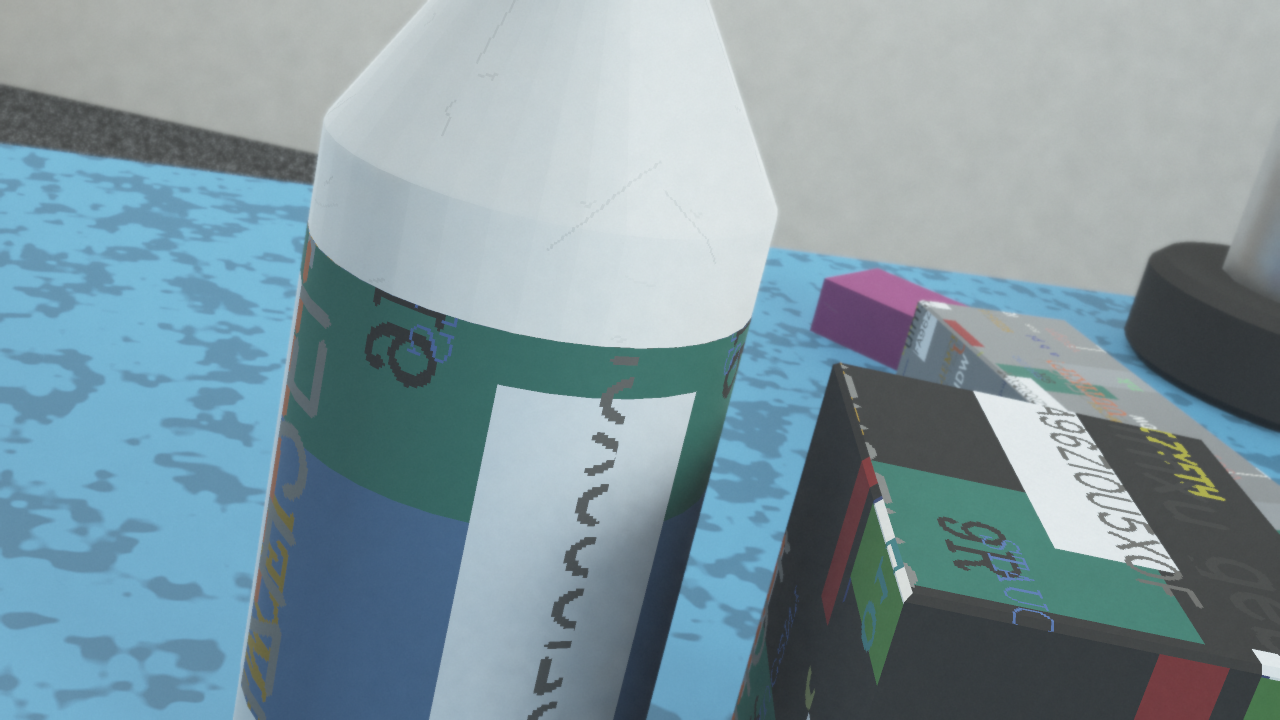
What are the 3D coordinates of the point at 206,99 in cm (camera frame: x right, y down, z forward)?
(-89.3, -53.6, 316.0)

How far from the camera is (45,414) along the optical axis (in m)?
0.316

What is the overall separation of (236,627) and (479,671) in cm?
8.0

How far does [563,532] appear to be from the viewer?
0.190 meters

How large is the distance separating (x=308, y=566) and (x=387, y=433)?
0.081 ft

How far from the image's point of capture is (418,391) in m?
0.184

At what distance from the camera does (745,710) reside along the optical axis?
23.4 cm

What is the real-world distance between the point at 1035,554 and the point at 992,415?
4.3 centimetres

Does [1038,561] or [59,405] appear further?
[59,405]

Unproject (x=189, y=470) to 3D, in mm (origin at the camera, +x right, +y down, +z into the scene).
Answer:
(-90, 22, 307)

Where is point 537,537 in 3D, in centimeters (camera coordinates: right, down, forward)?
(-1.3, 2.2, 19.0)

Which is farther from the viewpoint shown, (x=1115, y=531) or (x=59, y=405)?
(x=59, y=405)

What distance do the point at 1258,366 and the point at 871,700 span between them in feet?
1.198

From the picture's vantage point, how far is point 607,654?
0.203 m

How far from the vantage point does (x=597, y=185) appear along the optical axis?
176 mm

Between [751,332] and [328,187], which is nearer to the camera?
[328,187]

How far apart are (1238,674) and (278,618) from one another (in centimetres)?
12.0

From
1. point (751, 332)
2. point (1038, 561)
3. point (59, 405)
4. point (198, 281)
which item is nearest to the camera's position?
point (1038, 561)

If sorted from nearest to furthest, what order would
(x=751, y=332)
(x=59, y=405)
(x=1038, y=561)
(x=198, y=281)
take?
(x=1038, y=561), (x=59, y=405), (x=198, y=281), (x=751, y=332)

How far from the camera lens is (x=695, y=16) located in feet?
0.616

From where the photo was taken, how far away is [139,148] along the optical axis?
2.953 meters

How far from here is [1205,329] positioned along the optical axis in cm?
49.6
